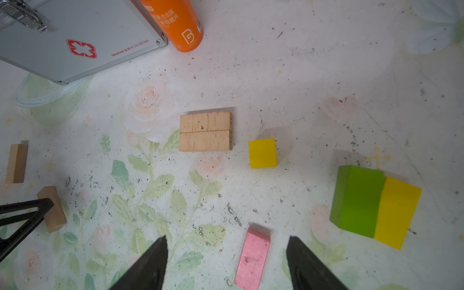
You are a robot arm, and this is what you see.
Question: I'm trying to tell which is farther from the camera, the tan plank located at 213,140 or the yellow cube located at 263,156.
Answer: tan plank

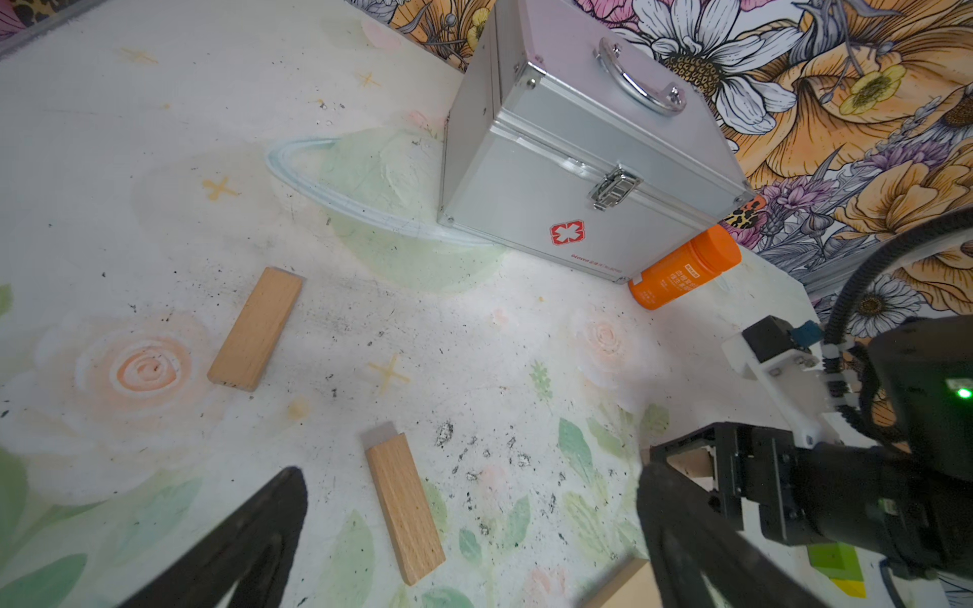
Question: I'm trying to tell which is farther from the camera, the tan plank located at 241,359 or the orange bottle.
Answer: orange bottle

